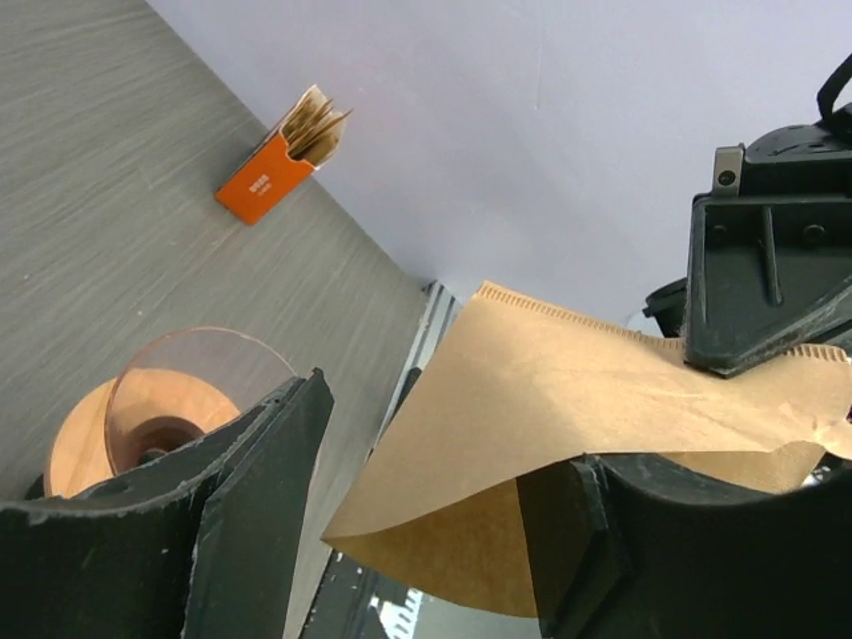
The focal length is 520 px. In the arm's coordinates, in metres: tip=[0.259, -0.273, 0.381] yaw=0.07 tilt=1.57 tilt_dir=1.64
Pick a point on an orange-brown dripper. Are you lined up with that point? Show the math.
Orange-brown dripper: pixel (147, 426)
Spot straight below the gripper: (38, 597)
Gap right in the picture ≈ -0.009 m (as if seen from straight overhead; perspective puts the point's pixel right of the landing spot)
Gap up in the picture ≈ 0.069 m
Picture right, in the arm's axes = (cos(yaw), sin(yaw)) = (cos(0.07), sin(0.07)) = (0.998, 0.070)
Picture up, in the arm's axes = (-sin(yaw), cos(yaw)) = (-0.070, 0.998)
Move = gap right * picture right + gap up * picture up = -0.009 * (0.998, 0.070) + 0.069 * (-0.070, 0.998) = (-0.014, 0.068) m
Target = tip + move = (0.259, -0.273) + (-0.014, 0.068) = (0.245, -0.205) m
Length of the move = sqrt((-0.014)^2 + 0.068^2) = 0.069 m
Lined up (within 0.02 m)? 0.069 >= 0.02, so no
